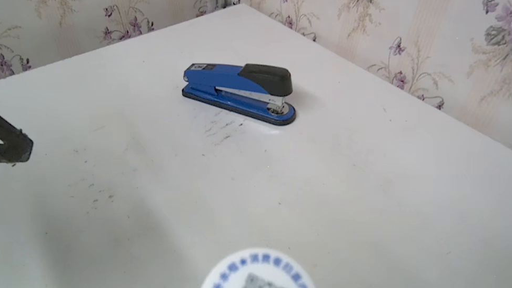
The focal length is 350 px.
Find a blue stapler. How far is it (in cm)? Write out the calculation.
Location: (249, 89)
Opposite edges: (237, 112), (244, 65)
Size in the image = √((244 - 237)² + (112 - 65)²) = 48 px
Real size ≈ 5.7 cm
Depth = focal length · real size / size in the image = 350 · 5.7 / 48 = 41.6 cm
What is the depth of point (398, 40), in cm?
50.9
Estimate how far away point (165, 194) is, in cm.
36.2
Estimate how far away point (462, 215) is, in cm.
35.0
